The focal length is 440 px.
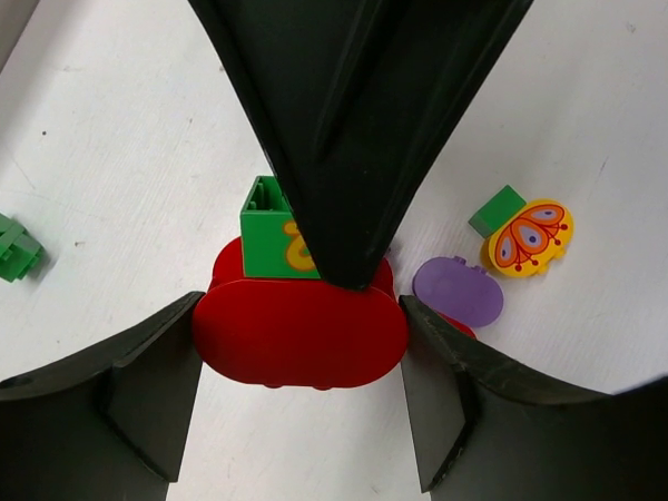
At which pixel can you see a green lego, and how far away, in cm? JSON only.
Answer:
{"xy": [272, 241], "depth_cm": 11.4}

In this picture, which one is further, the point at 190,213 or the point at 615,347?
the point at 190,213

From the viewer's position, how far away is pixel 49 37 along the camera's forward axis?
420 mm

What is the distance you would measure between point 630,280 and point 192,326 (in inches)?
12.92

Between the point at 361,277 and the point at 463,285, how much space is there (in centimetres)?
22.0

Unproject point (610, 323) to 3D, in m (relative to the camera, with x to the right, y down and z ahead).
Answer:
(0.203, 0.054, 0.325)

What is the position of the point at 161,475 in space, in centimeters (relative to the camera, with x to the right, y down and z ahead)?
(-4.2, 5.5, 10.4)

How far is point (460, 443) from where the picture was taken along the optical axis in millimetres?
83

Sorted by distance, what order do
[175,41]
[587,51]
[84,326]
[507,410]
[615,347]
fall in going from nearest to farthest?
[507,410], [615,347], [587,51], [84,326], [175,41]

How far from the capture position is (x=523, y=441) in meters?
0.058

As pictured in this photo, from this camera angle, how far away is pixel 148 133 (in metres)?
0.393

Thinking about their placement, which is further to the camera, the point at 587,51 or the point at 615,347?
the point at 587,51

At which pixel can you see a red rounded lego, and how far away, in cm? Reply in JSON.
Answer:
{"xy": [298, 324], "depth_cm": 12.4}

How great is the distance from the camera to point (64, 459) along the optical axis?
64mm

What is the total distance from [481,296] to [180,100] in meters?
0.307

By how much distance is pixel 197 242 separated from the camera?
373mm

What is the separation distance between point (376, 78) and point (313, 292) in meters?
0.058

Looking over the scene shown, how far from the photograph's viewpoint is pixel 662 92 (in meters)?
0.341

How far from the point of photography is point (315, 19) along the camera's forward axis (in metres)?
0.084
